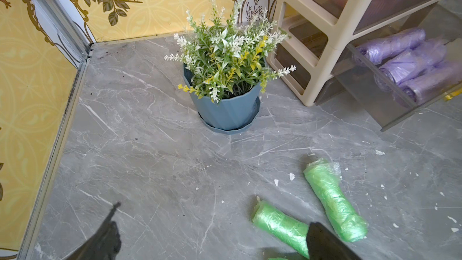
Input: Would tapping the lilac roll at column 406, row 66 from the right move it closer to the middle of the image?
Output: yes
Input: Between the claim that the lilac roll is further left than the potted plant and the claim that the potted plant is further left than the lilac roll, which is mistaken, the second claim or the first claim?
Output: the first claim
